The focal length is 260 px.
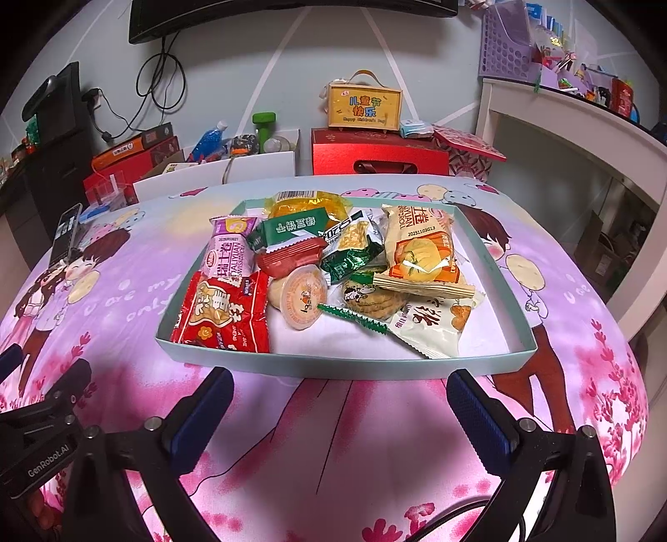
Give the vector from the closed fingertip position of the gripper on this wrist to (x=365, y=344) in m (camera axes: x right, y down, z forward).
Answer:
(0.020, 0.001, 0.062)

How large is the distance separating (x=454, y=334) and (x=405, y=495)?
115 millimetres

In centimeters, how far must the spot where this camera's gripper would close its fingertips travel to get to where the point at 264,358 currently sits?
5.6

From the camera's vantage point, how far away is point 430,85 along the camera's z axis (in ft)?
1.898

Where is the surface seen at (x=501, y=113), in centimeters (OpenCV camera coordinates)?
(48.5, -53.5, 49.8)

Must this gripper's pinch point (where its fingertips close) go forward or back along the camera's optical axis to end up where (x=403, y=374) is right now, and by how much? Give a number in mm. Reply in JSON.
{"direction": "forward", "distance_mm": 33}

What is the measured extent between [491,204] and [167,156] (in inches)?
34.09

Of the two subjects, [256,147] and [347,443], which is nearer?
[347,443]

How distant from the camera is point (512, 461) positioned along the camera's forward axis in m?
0.049

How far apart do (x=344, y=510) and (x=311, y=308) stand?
0.146 meters

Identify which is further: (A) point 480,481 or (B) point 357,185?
(B) point 357,185

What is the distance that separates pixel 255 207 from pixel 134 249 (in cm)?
20.1

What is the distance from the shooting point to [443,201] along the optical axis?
367 millimetres

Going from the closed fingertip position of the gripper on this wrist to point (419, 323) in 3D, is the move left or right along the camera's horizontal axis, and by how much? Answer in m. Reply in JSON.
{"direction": "right", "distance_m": 0.058}

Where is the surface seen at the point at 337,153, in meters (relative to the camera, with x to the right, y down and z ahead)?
(-0.001, -0.309, 0.501)

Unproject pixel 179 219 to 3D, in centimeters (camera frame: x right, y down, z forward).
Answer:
(-25.5, -12.0, 34.4)

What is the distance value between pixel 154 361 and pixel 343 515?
18.7cm

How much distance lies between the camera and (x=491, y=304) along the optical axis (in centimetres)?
21.6

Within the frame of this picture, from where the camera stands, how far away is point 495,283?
8.46 inches

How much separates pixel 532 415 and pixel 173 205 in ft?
1.875

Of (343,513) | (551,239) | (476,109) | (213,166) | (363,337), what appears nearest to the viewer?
(343,513)

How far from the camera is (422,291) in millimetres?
166

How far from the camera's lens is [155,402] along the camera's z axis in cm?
14.8

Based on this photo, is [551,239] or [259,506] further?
[551,239]

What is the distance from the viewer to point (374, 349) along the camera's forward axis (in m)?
0.187

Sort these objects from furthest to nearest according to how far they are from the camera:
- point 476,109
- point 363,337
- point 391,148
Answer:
1. point 476,109
2. point 391,148
3. point 363,337

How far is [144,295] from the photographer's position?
227mm
